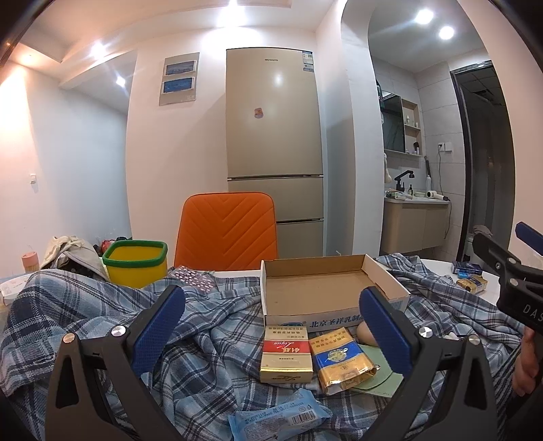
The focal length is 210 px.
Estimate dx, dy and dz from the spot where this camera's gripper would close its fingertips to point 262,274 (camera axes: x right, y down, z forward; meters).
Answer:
(-0.015, 0.052, 0.239)

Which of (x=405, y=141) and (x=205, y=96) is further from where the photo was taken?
(x=405, y=141)

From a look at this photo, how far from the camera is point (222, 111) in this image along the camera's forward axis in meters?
1.40

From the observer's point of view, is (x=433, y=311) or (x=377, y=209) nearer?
(x=433, y=311)

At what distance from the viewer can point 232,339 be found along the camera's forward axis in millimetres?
261

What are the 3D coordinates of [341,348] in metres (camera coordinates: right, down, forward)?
(0.082, 0.140, 0.199)

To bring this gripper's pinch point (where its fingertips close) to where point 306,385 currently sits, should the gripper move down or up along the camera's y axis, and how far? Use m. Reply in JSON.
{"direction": "down", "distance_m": 0.132}

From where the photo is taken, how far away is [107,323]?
117mm

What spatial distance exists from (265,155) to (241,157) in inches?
4.84

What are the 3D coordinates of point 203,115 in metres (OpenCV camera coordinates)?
(-0.520, -0.855, 1.390)

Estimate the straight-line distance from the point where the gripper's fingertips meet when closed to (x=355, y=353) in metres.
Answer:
0.15

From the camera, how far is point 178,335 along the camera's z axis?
207 mm

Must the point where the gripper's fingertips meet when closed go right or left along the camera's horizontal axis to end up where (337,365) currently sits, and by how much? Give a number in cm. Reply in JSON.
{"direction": "right", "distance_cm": 7.1}

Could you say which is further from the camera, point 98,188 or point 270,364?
point 98,188

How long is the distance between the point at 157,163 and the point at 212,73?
858mm

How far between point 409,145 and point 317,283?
1988 mm

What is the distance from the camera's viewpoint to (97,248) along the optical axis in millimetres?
2090

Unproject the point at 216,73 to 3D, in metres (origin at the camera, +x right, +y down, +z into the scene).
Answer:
(-0.440, -1.235, 1.314)

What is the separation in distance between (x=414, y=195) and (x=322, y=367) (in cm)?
207.4

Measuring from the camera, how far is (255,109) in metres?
0.98

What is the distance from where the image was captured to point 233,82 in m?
0.93

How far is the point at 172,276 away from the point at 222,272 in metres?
0.15

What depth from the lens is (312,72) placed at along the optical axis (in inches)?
37.80

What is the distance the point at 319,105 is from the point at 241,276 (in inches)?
62.64

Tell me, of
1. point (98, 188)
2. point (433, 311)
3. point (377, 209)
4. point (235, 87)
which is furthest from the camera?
point (98, 188)

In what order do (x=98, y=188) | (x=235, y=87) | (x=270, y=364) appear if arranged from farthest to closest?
1. (x=98, y=188)
2. (x=235, y=87)
3. (x=270, y=364)

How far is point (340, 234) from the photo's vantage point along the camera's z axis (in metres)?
1.48
